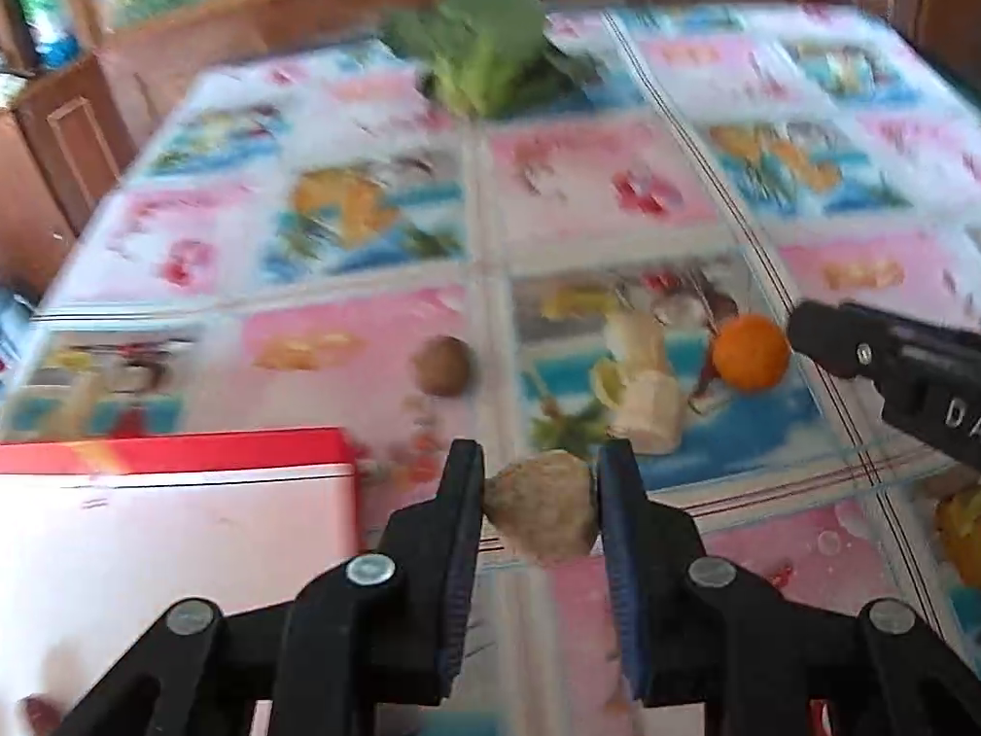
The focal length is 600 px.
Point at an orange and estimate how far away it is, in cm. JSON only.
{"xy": [750, 351], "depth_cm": 23.0}
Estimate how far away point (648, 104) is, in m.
0.434
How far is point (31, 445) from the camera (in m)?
0.192
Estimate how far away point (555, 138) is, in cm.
40.1
